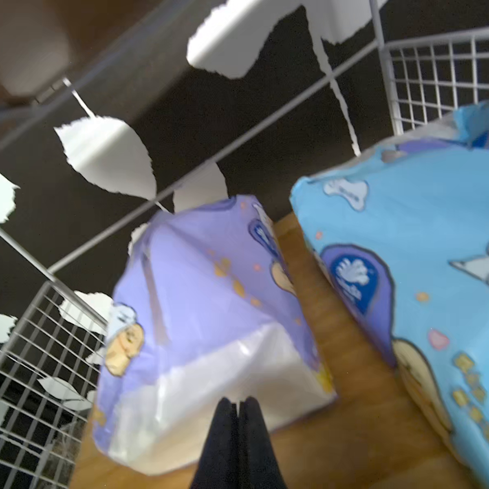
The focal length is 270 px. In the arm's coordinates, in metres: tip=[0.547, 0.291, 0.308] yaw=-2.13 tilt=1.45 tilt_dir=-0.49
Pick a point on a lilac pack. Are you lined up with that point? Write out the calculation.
Lilac pack: pixel (209, 335)
Where the gripper would land if it went straight down: (281, 452)
Offset right in the picture ≈ -0.001 m
Offset up in the picture ≈ 0.017 m
Picture right, in the arm's axes = (cos(yaw), sin(yaw)) = (cos(-2.13), sin(-2.13)) = (-0.531, -0.848)
Picture up, in the arm's axes = (-sin(yaw), cos(yaw)) = (0.848, -0.531)
Move = offset right × picture right + offset up × picture up = -0.001 × (-0.531, -0.848) + 0.017 × (0.848, -0.531) = (0.015, -0.008) m
Target = tip + move = (0.547, 0.291) + (0.015, -0.008) = (0.562, 0.283) m
Length of the move = √(0.015² + (-0.008)²) = 0.017 m
Lined up (within 0.02 m)? 0.017 < 0.02, so yes
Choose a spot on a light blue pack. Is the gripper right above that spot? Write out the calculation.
Light blue pack: pixel (467, 241)
Where the gripper would land if it went straight down: (281, 452)
Offset right in the picture ≈ 0.084 m
Offset up in the picture ≈ 0.018 m
Picture right, in the arm's axes = (cos(yaw), sin(yaw)) = (cos(-2.13), sin(-2.13)) = (-0.531, -0.848)
Picture up, in the arm's axes = (-sin(yaw), cos(yaw)) = (0.848, -0.531)
Move = offset right × picture right + offset up × picture up = 0.084 × (-0.531, -0.848) + 0.018 × (0.848, -0.531) = (-0.029, -0.081) m
Target = tip + move = (0.547, 0.291) + (-0.029, -0.081) = (0.518, 0.210) m
Length of the move = √((-0.029)² + (-0.081)²) = 0.086 m
Lined up (within 0.02 m)? 0.086 ≥ 0.02, so no
